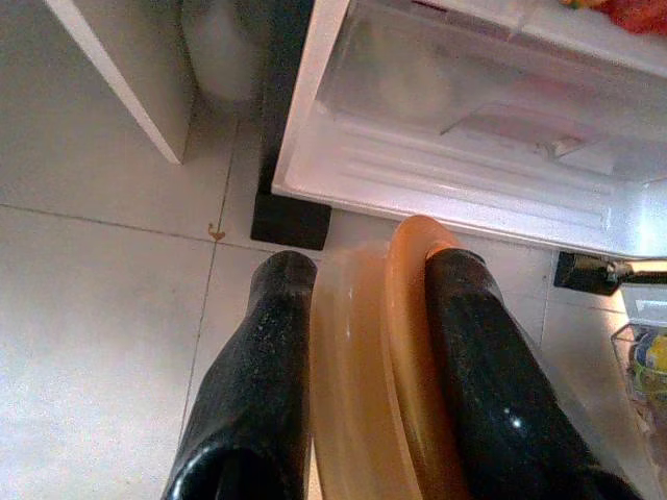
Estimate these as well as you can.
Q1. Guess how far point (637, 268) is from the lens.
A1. Roughly 70.5 cm.

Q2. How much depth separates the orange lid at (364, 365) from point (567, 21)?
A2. Roughly 29.9 cm.

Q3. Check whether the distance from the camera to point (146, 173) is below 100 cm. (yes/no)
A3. Yes.

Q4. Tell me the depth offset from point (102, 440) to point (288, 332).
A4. Roughly -52.7 cm.

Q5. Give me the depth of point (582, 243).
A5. Roughly 69.2 cm.

